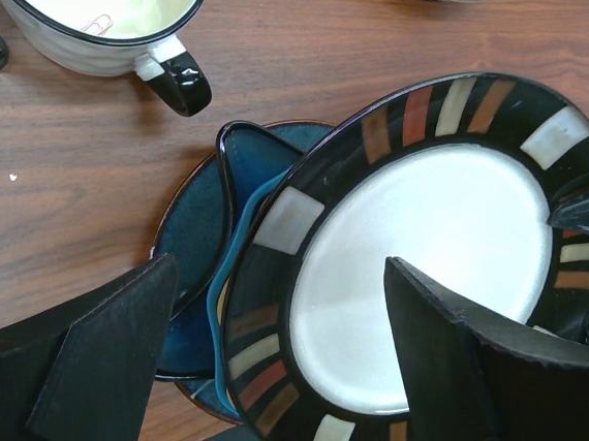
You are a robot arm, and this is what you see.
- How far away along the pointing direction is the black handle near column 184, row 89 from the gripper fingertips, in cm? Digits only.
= 8
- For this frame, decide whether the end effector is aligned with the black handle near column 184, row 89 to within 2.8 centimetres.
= no
